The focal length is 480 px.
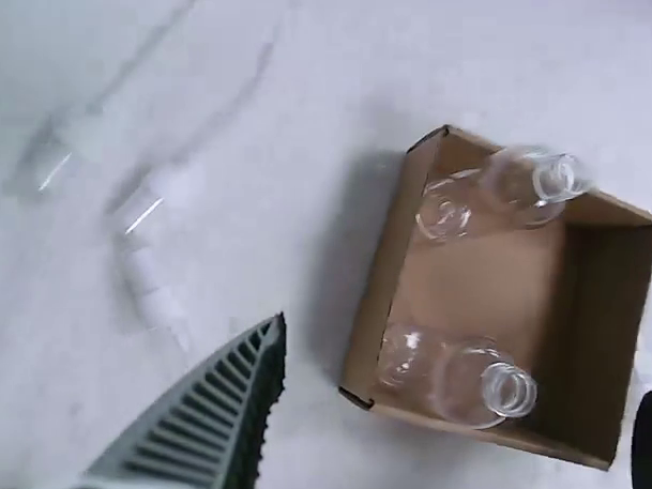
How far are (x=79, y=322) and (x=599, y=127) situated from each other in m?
0.361

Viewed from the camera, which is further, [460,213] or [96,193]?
[460,213]

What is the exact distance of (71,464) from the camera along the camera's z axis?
9.47 inches

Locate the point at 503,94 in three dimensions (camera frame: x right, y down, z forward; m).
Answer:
(0.121, -0.102, 0.332)

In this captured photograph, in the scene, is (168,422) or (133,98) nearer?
(168,422)

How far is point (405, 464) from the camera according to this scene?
0.946 feet

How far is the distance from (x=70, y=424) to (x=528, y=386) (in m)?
0.223

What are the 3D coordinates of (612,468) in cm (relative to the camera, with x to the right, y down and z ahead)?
(19.5, 15.2, 32.7)

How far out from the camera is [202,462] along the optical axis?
82 millimetres

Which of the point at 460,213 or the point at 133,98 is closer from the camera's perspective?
the point at 133,98

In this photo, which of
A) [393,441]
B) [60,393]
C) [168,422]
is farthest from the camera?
[393,441]

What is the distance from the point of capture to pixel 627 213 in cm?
29.4

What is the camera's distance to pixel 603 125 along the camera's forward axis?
352 millimetres

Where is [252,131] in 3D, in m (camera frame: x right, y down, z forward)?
(-0.043, -0.066, 0.283)

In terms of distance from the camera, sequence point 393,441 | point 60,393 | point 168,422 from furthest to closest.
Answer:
point 393,441
point 60,393
point 168,422

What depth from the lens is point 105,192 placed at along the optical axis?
0.258m

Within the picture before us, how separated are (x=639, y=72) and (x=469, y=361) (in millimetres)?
259

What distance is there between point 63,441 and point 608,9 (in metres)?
0.453

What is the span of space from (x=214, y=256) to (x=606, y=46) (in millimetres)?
321

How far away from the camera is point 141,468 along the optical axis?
79mm

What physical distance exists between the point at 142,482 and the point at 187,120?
229mm

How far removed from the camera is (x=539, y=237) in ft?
1.077

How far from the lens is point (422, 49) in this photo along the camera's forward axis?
0.318 metres
